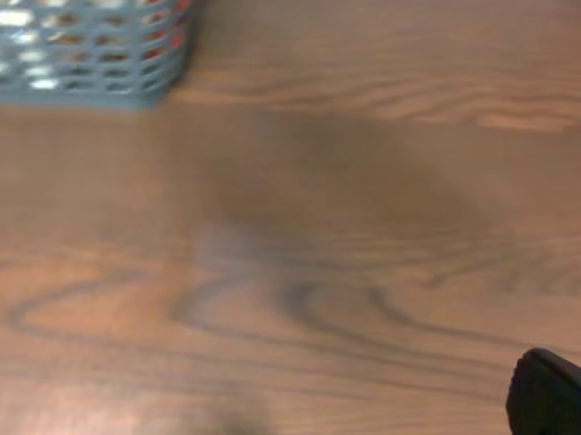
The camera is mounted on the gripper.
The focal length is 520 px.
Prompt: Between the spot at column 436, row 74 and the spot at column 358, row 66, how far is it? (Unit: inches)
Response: About 3.4 inches.

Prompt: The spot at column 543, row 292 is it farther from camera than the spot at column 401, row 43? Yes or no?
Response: No

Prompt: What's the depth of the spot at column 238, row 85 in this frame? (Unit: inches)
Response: Somewhere near 21.0 inches.

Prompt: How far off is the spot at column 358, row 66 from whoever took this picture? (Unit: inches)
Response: Its depth is about 22.5 inches.

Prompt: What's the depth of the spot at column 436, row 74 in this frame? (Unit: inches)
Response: It's about 23.1 inches away.

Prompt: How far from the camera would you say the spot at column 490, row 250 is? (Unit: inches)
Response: It's about 20.2 inches away.

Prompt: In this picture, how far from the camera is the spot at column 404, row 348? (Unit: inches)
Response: I'd say 18.0 inches.

